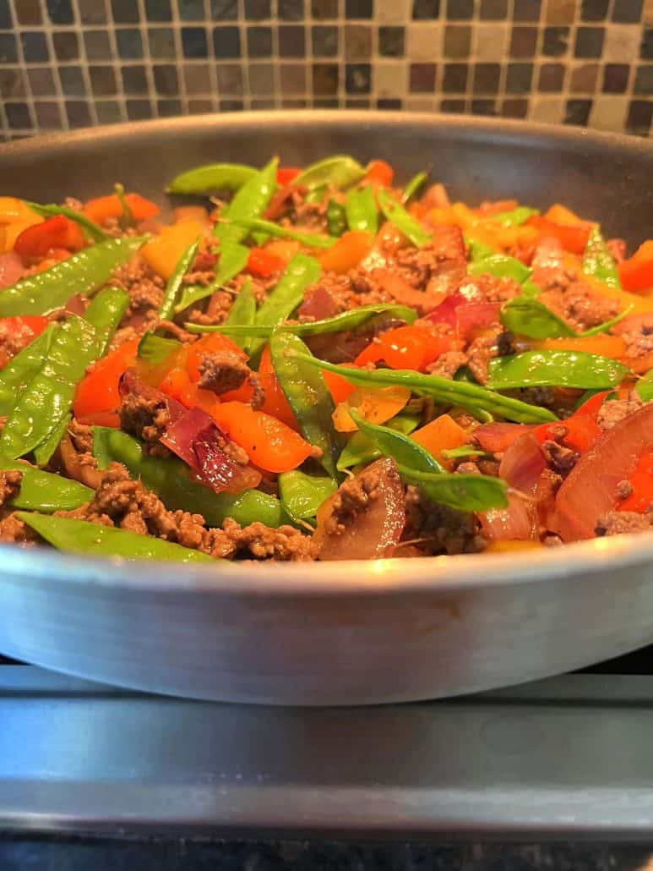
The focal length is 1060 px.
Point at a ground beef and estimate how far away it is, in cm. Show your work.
Pixel: (223, 372)
Endpoints: (199, 375), (249, 369)
Size in the image = √((249 - 199)² + (375 - 369)²) = 50 px
Physical size ≈ 1.5 cm
Depth = focal length · physical size / size in the image = 1060 · 1.5 / 50 = 31.8 cm
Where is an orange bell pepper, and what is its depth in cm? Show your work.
Pixel: (262, 437)
Endpoints: (216, 408), (302, 462)
Size in the image = √((302 - 216)² + (462 - 408)²) = 102 px
Physical size ≈ 3.0 cm
Depth = focal length · physical size / size in the image = 1060 · 3.0 / 102 = 31.2 cm
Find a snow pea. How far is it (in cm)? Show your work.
Pixel: (438, 391)
Endpoints: (290, 352), (554, 417)
Size in the image = √((554 - 290)² + (417 - 352)²) = 272 px
Physical size ≈ 8.1 cm
Depth = focal length · physical size / size in the image = 1060 · 8.1 / 272 = 31.6 cm
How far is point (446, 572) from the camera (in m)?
0.222
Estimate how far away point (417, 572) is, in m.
0.222
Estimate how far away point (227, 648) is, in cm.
23.6
